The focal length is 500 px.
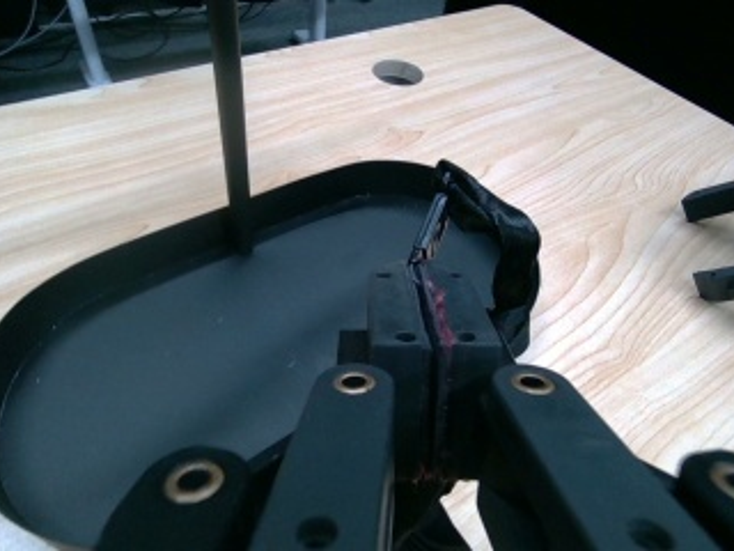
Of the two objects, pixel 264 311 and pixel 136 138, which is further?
pixel 136 138

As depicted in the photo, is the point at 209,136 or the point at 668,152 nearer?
the point at 209,136

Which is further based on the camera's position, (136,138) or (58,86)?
(58,86)

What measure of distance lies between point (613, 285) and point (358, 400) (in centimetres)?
30.7

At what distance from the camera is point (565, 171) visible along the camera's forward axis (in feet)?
1.32

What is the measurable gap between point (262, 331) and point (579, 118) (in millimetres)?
361

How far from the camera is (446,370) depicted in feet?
0.26

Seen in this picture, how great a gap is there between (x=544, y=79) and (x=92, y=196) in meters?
0.43

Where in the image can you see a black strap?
(503, 246)

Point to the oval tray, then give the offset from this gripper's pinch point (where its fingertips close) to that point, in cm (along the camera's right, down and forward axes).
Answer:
(108,269), offset (-14.6, -1.1, 14.8)

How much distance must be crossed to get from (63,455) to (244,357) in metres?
0.09

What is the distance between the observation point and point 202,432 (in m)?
0.23

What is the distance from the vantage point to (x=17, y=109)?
0.37 meters

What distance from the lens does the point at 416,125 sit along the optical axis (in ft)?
1.38

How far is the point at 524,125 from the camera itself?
1.446 feet

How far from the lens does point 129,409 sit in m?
0.23

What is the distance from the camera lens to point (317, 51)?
1.584 feet

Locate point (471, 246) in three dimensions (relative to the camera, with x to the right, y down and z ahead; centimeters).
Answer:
(6.9, -1.9, 33.1)

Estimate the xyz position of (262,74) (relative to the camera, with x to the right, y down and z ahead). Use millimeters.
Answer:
(-94, -180, 445)
